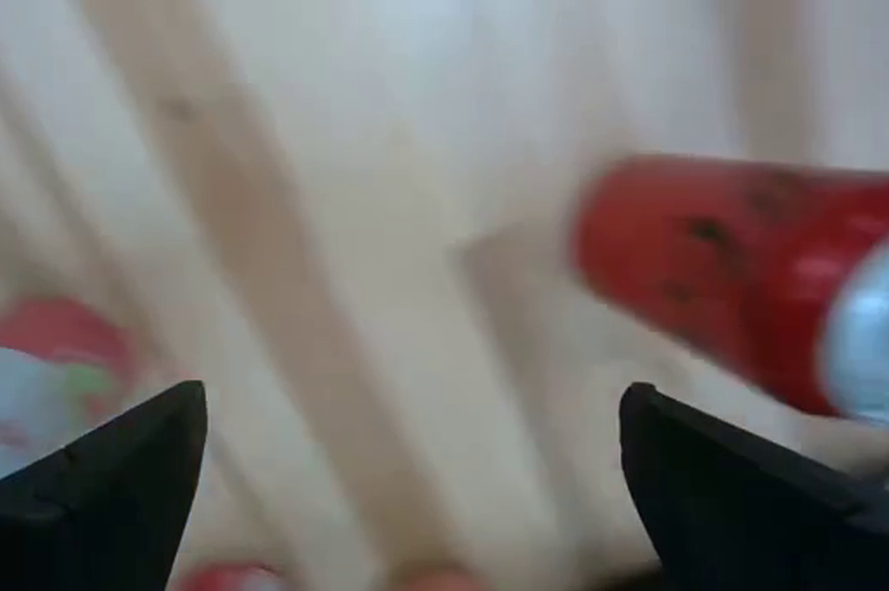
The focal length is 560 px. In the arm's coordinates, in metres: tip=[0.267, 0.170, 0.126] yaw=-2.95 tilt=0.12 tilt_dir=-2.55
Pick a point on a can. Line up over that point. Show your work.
Can: at (748, 253)
Spot straight below the gripper: (356, 265)
Error right in the image ≈ 0.093 m
Error up in the image ≈ 0.023 m
Image right, in the arm's axes = (cos(yaw), sin(yaw)) = (cos(-2.95), sin(-2.95)) = (-0.982, -0.190)
Image up, in the arm's axes = (-sin(yaw), cos(yaw)) = (0.190, -0.982)
Move = error right × image right + error up × image up = 0.093 × (-0.982, -0.190) + 0.023 × (0.190, -0.982) = (-0.087, -0.040) m
New position = tip + move = (0.267, 0.170) + (-0.087, -0.040) = (0.180, 0.130) m
Distance to move = √((-0.087)² + (-0.040)²) = 0.096 m
Lined up to begin with (within 0.02 m)? 0.096 ≥ 0.02, so no
